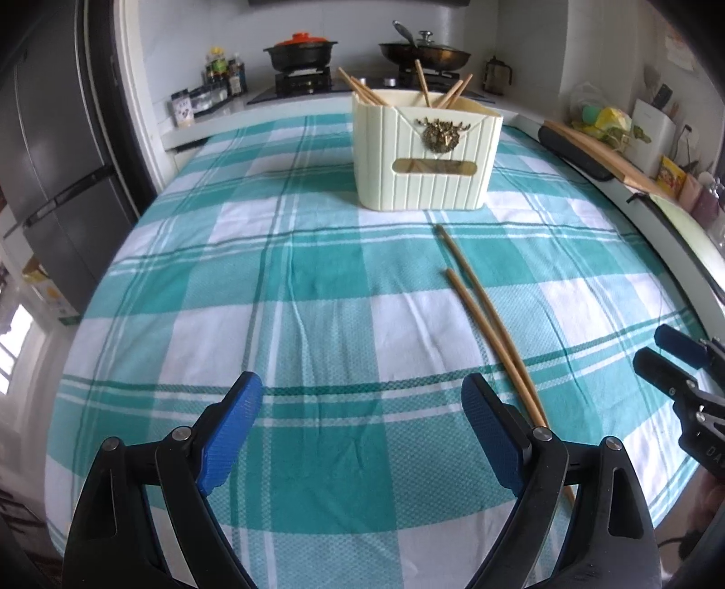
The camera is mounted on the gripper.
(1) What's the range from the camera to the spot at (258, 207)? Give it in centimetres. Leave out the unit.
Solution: 32.5
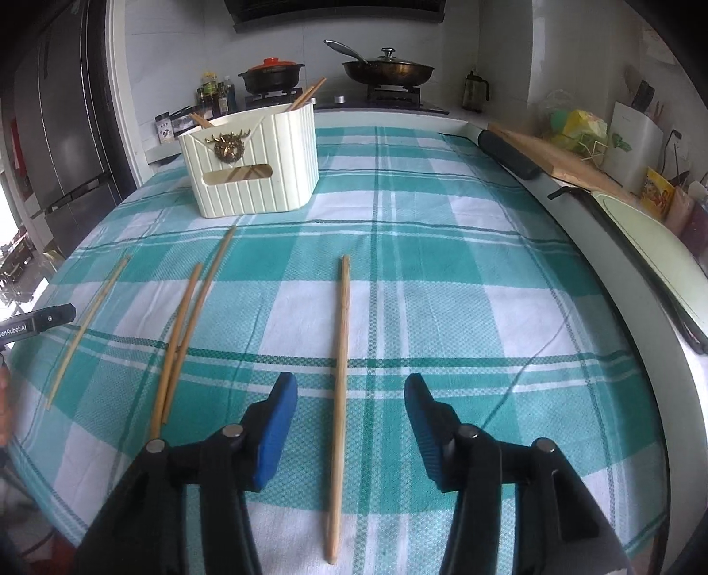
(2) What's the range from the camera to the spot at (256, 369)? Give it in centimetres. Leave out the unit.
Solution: 17.5
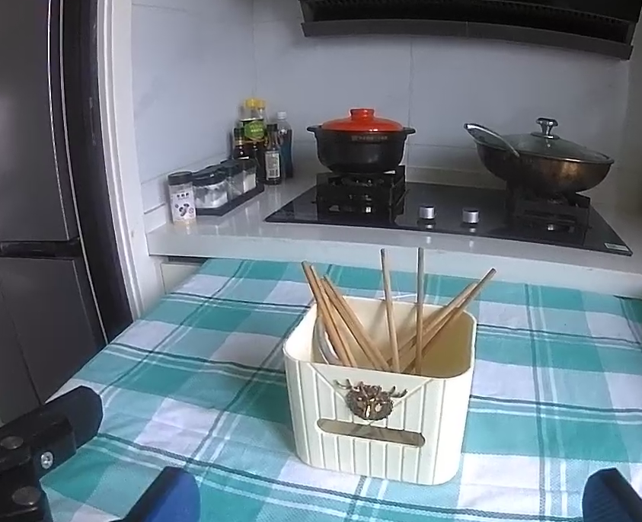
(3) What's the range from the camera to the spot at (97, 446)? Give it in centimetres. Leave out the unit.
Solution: 45.5
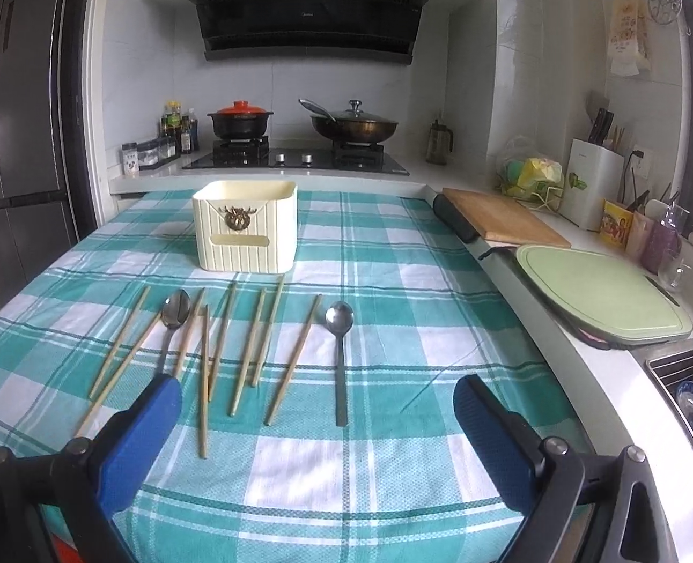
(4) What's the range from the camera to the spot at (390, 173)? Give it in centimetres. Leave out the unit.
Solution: 100.2
